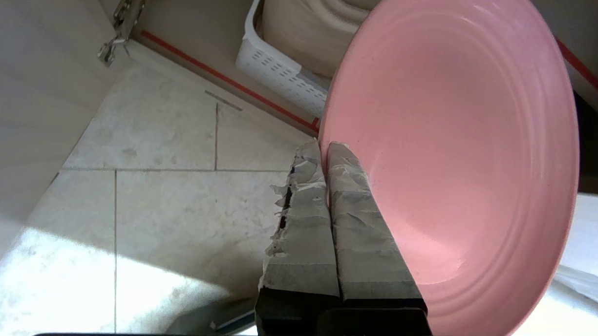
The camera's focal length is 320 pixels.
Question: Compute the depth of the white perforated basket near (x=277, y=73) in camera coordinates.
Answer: roughly 45.4 cm

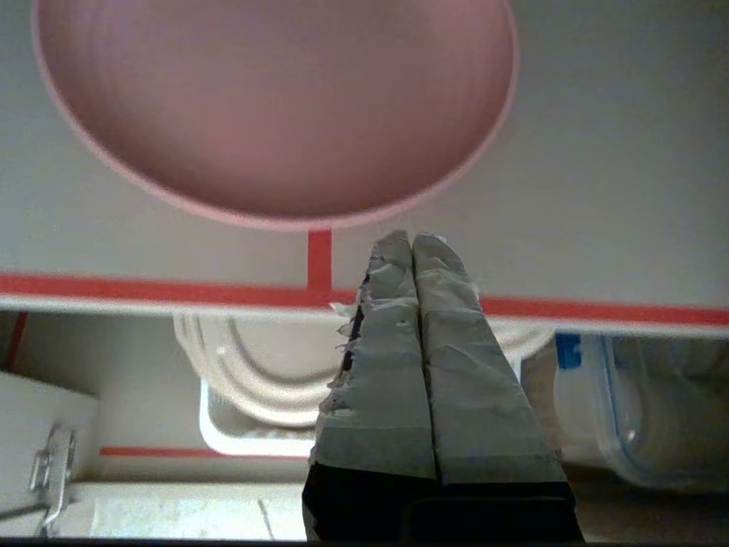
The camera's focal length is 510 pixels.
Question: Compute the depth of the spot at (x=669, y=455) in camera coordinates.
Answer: roughly 41.3 cm

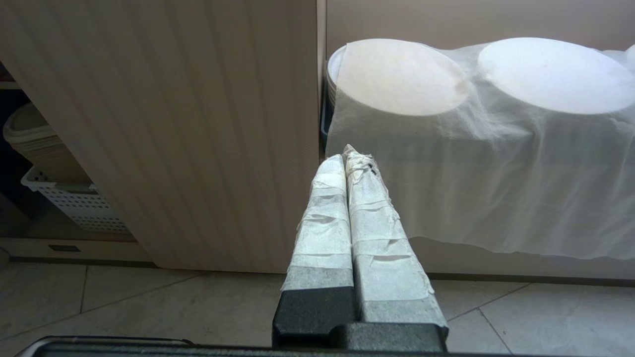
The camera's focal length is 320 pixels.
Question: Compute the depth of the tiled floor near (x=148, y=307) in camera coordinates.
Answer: roughly 74.5 cm

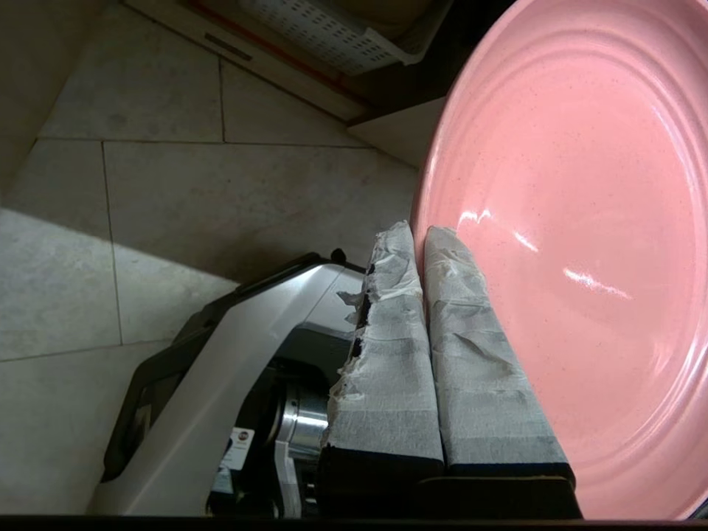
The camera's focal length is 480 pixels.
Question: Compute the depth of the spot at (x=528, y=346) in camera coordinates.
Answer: roughly 16.5 cm

